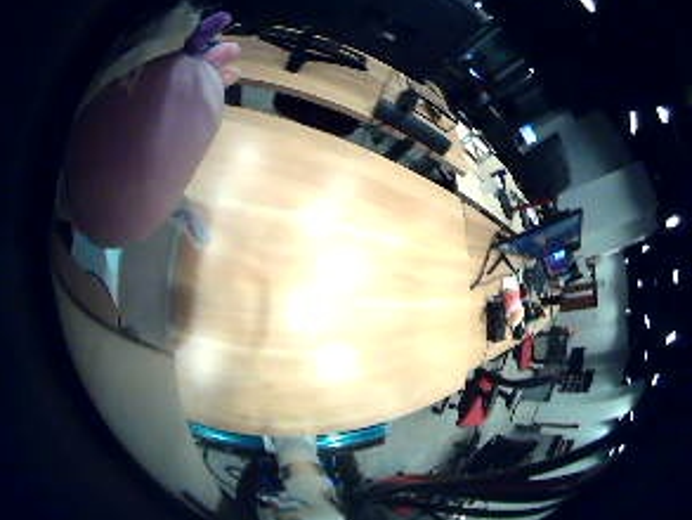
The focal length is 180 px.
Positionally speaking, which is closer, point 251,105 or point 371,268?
point 371,268

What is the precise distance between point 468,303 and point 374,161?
57.2 centimetres

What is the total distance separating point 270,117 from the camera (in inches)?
14.33

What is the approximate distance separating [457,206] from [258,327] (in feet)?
2.395

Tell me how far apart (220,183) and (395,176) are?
1.524ft

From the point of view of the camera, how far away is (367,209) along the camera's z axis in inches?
16.93

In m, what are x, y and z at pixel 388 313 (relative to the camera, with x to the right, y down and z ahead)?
(0.098, 0.129, 0.413)

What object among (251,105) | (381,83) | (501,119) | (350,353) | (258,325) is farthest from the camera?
(501,119)

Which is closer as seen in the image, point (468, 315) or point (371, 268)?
point (371, 268)

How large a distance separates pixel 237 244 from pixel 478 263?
2.833 feet

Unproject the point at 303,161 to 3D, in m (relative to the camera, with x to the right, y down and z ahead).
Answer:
(-0.109, -0.231, 0.384)

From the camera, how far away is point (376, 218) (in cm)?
43.6

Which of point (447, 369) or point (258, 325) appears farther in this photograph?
point (447, 369)

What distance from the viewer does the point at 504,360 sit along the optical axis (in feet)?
5.318

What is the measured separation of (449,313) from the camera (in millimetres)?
488

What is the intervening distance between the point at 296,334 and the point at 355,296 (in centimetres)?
14.4

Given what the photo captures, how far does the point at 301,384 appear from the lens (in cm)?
32.1

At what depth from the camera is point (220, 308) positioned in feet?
0.958

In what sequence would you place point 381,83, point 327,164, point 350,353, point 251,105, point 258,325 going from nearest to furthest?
point 258,325 → point 350,353 → point 327,164 → point 381,83 → point 251,105

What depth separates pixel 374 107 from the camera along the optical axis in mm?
412

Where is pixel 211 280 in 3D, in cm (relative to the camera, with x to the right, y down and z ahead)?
(-25.2, 4.5, 29.1)

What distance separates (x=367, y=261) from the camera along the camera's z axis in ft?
1.346

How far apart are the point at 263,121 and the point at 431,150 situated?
523 mm
